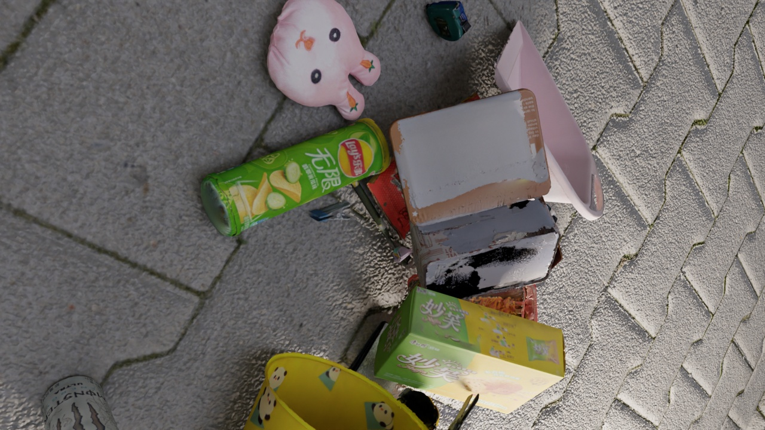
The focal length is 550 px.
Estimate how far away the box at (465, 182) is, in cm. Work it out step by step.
Edge pixels: (461, 104), (497, 291)
Real span across the line of sight ≈ 23.7 cm
Span in pixels = √((497 − 461)² + (291 − 104)²) = 190 px
Distance from the camera = focal length × real span ÷ span in pixels = 550 × 23.7 ÷ 190 = 68.6 cm
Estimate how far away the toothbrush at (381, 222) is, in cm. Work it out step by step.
Edge pixels: (360, 181), (407, 263)
Real span across the line of sight ≈ 13.1 cm
Span in pixels = √((407 − 360)² + (263 − 181)²) = 95 px
Distance from the camera = focal length × real span ÷ span in pixels = 550 × 13.1 ÷ 95 = 75.8 cm
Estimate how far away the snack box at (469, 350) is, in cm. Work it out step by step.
Edge pixels: (384, 330), (560, 379)
Real span across the line of sight ≈ 24.4 cm
Span in pixels = √((560 − 384)² + (379 − 330)²) = 183 px
Distance from the camera = focal length × real span ÷ span in pixels = 550 × 24.4 ÷ 183 = 73.3 cm
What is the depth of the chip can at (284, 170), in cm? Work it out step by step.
Edge pixels: (204, 211), (388, 145)
Real span across the line of sight ≈ 22.4 cm
Span in pixels = √((388 − 204)² + (211 − 145)²) = 195 px
Distance from the camera = focal length × real span ÷ span in pixels = 550 × 22.4 ÷ 195 = 63.2 cm
